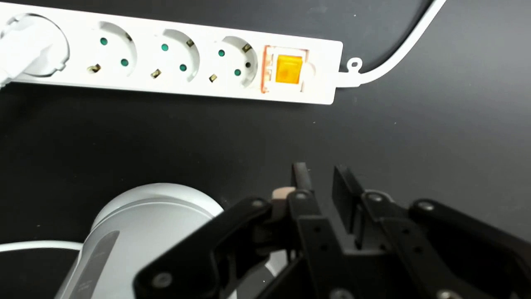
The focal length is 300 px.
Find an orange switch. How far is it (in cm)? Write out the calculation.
Location: (288, 62)
Opposite edges: (287, 83), (290, 55)
Size in pixels = sqrt((290 - 287)^2 + (83 - 55)^2) = 28 px
Physical size: about 2.1 cm
Depth = focal length * physical size / size in pixels = 300 * 2.1 / 28 = 22.5 cm
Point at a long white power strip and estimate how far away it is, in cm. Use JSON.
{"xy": [117, 52], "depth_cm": 21.9}
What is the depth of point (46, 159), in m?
0.258
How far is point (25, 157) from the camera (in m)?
0.254
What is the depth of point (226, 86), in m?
0.240
